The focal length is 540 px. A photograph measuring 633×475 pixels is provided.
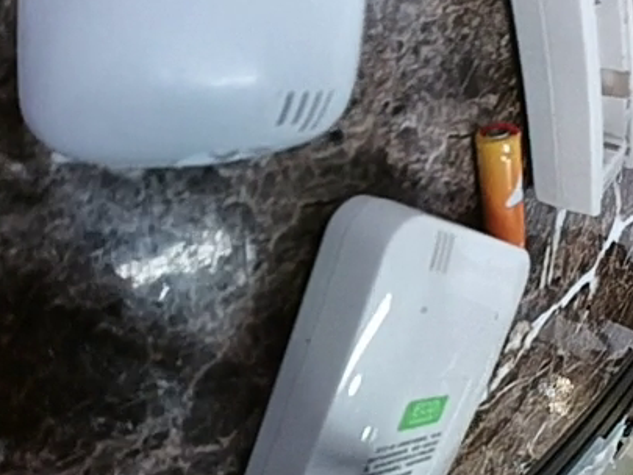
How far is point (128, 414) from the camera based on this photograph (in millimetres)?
79

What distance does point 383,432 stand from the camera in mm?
94

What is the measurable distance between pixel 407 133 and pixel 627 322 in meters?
0.242

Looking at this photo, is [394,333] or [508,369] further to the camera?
[508,369]

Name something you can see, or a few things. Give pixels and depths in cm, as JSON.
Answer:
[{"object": "orange battery", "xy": [499, 182], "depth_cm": 11.6}, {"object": "green sticker", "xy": [424, 411], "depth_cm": 10.1}, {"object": "wide white remote", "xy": [194, 5], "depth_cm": 4.7}]

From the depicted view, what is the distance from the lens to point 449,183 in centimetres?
11.6

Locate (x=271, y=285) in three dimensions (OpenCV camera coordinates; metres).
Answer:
(-0.008, 0.008, 0.091)

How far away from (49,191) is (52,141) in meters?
0.012

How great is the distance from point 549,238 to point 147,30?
0.476 feet

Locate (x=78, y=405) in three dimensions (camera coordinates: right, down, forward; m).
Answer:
(-0.036, 0.025, 0.073)

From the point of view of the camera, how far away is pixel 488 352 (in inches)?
4.39

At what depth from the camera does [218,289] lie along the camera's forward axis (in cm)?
8.4

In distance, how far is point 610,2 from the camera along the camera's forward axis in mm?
113

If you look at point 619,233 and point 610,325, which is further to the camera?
point 610,325

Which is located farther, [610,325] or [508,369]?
[610,325]

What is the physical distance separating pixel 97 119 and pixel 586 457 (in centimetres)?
35.0

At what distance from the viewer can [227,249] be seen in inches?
3.26

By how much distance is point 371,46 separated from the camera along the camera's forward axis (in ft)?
0.296
